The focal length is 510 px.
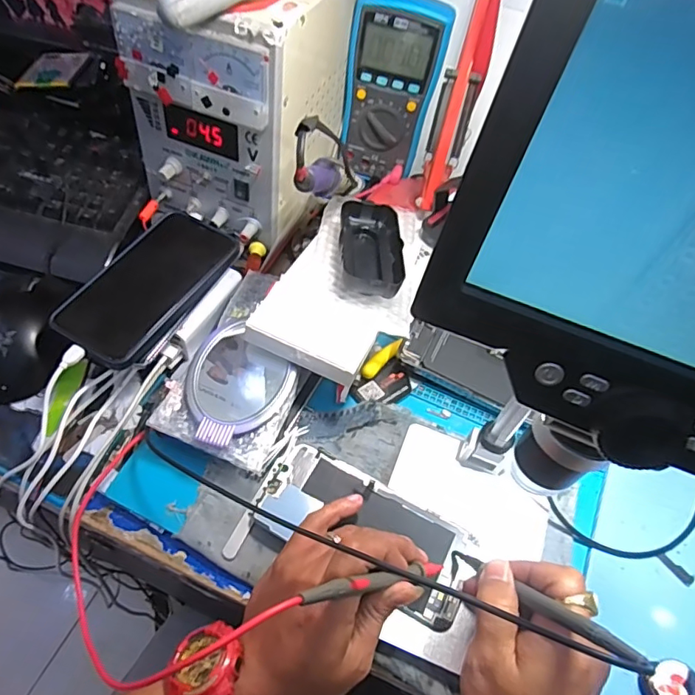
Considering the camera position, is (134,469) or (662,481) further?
(662,481)

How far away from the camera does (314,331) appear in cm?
40.9

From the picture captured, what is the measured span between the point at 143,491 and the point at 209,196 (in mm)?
289

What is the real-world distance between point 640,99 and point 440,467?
1.004 ft

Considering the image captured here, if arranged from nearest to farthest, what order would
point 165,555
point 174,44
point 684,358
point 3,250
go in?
point 684,358 < point 165,555 < point 174,44 < point 3,250

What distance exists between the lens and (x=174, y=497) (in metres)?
0.376

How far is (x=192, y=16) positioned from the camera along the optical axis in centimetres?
37.1

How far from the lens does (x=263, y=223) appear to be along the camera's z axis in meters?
0.507

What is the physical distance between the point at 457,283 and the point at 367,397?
0.878 ft

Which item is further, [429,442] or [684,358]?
[429,442]

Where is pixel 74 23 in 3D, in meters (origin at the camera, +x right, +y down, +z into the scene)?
(-0.293, -0.341, 0.561)

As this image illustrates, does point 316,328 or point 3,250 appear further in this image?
point 3,250

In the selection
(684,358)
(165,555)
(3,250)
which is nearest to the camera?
(684,358)

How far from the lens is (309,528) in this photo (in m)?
0.343

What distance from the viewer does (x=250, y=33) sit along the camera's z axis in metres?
0.384

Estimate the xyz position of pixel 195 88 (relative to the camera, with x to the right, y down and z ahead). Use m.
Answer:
(-0.122, -0.204, 0.422)

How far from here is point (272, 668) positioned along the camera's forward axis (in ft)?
0.937

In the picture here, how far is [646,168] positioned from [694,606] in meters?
0.363

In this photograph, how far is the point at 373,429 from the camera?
433 millimetres

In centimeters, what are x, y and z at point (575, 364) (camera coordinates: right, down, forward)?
(8.1, 0.7, 19.2)

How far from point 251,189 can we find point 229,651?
1.249 ft

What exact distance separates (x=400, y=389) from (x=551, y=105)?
31.9 cm

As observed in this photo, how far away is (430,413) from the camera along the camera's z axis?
44.8 cm
